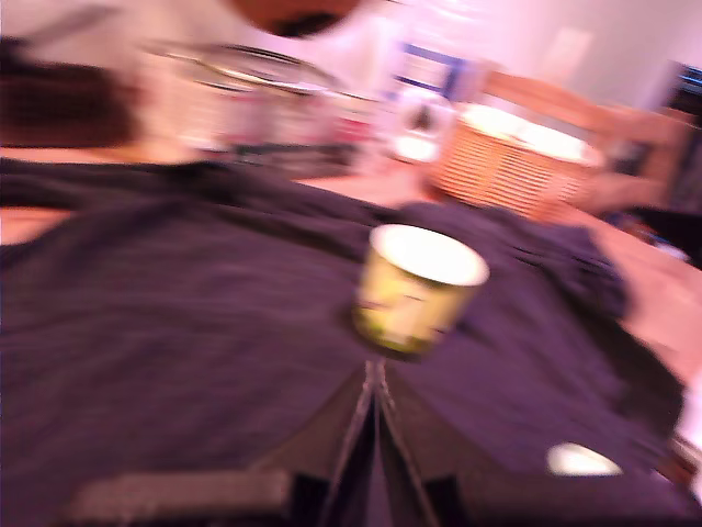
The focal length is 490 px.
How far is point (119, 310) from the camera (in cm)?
36.4
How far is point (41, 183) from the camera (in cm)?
46.0
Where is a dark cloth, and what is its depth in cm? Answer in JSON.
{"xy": [179, 332], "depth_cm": 36.0}
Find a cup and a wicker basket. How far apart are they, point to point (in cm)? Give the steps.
Cup: at (422, 275), depth ≈ 36.6 cm
Wicker basket: at (486, 167), depth ≈ 70.0 cm
Gap across the image ≈ 20.0 cm
Depth gap = 70.0 − 36.6 = 33.4 cm
Straight-line distance = √(gap across the image² + depth gap²) = √(20.0² + 33.4²) = 38.9 cm
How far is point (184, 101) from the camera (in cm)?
55.3
